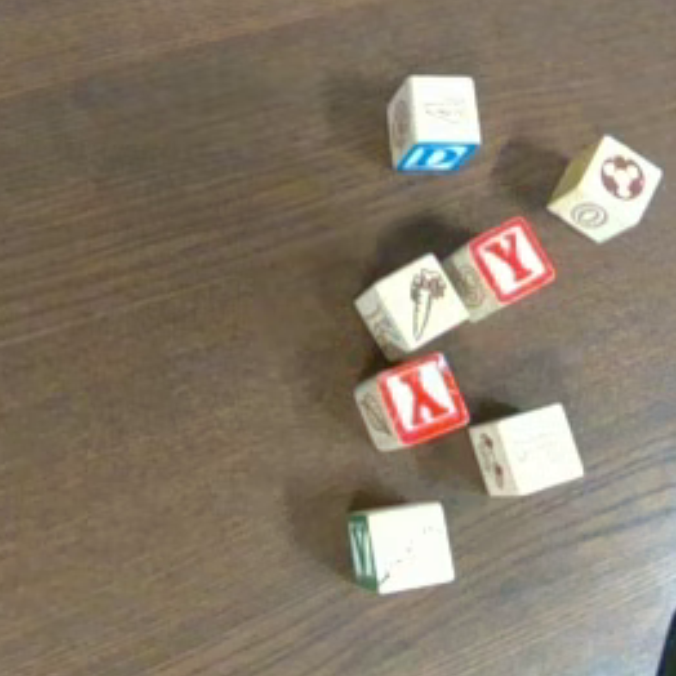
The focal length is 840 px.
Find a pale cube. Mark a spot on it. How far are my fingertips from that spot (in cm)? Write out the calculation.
Where the fingertips would meet: at (248, 659), depth ≈ 9.5 cm
Pale cube: at (398, 532), depth ≈ 31.9 cm
Ahead = object depth - fingertip depth = 31.9 - 9.5 = 22.4 cm
Right of the fingertips ≈ 5.5 cm
Down from the fingertips ≈ 3.1 cm
Distance = sqrt(ahead^2 + right^2 + down^2) = sqrt(22.4^2 + 5.5^2 + 3.1^2) = 23.3 cm
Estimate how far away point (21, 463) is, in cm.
33.1
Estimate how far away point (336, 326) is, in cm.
36.4
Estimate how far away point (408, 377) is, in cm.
33.0
